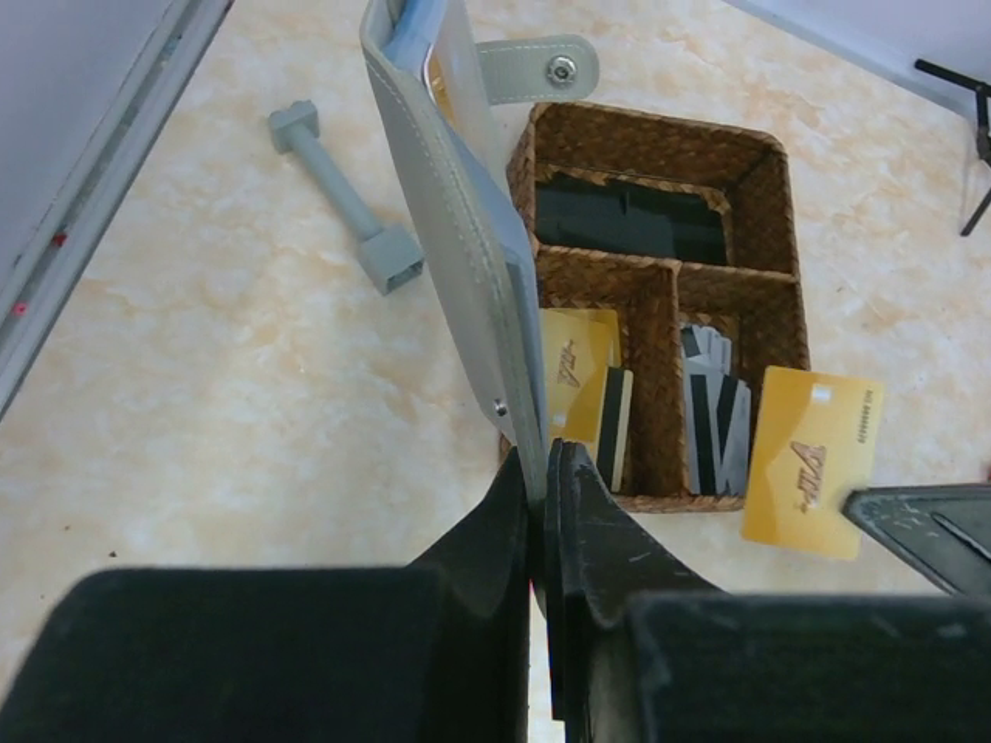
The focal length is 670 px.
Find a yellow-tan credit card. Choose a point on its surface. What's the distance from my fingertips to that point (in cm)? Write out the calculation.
Where the fingertips would meet: at (551, 458), depth ≈ 14.9 cm
Yellow-tan credit card: at (821, 409), depth ≈ 31.6 cm
Ahead = object depth - fingertip depth = 31.6 - 14.9 = 16.7 cm
Right of the fingertips ≈ 12.8 cm
Down from the fingertips ≈ -0.1 cm
Total distance = √(ahead² + right² + down²) = √(16.7² + 12.8² + (-0.1)²) = 21.0 cm
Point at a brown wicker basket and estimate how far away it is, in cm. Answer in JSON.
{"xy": [596, 143], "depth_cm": 48.3}
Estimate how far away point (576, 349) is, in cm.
46.4
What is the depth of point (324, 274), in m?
0.449
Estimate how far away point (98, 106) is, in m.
0.441
